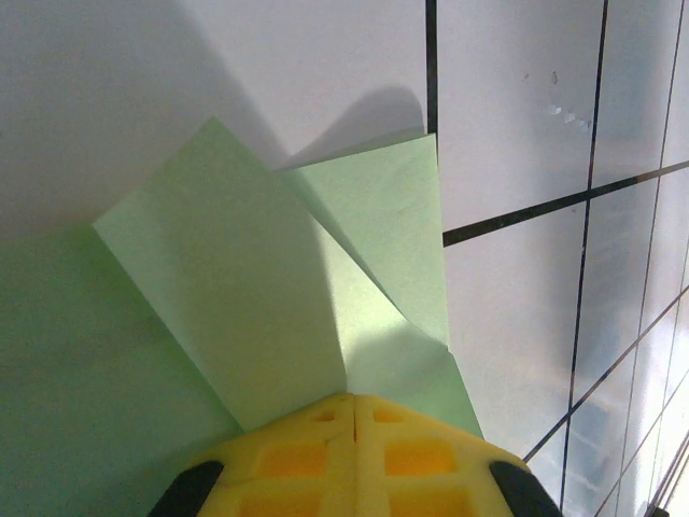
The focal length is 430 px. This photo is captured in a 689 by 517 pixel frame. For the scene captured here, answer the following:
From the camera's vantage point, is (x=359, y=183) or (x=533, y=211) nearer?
(x=359, y=183)

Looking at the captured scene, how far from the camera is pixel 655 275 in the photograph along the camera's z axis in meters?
0.258

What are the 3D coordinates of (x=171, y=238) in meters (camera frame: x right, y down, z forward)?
(-0.025, -0.003, 0.063)

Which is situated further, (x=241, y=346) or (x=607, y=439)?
(x=607, y=439)

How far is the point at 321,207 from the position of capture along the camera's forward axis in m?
0.081

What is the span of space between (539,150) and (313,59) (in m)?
0.091

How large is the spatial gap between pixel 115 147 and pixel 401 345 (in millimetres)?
73

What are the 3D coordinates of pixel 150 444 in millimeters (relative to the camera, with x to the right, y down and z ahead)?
(-30, 29, 66)

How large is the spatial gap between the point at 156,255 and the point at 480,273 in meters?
0.091

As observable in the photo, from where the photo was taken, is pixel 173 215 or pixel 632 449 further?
pixel 632 449

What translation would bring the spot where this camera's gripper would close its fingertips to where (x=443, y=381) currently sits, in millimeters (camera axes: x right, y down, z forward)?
(26, -1, 22)

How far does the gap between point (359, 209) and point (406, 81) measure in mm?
30

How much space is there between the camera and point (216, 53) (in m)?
0.063

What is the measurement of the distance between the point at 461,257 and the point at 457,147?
0.029m

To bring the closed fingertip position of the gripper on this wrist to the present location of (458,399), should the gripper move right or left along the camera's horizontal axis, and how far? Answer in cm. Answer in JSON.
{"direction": "right", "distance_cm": 3.2}

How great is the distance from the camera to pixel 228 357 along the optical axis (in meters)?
0.072

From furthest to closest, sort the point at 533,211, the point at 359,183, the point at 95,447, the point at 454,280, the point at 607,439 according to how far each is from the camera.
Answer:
the point at 607,439 > the point at 533,211 > the point at 454,280 > the point at 359,183 > the point at 95,447

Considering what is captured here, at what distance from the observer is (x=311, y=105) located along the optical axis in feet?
0.250

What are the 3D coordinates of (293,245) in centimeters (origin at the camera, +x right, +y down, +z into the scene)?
(-0.9, -0.3, 7.7)

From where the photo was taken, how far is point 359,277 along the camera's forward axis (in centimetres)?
8.9

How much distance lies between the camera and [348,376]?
9.1 cm

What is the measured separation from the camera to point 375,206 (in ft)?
0.297

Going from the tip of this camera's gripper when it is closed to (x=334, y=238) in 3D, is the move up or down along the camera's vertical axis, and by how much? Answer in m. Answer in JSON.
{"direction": "up", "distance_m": 0.039}

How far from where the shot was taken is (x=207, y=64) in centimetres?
6.3

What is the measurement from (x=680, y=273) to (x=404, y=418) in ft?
1.076

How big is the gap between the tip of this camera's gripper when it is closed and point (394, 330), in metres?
0.022

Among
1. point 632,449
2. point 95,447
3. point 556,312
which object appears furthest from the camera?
point 632,449
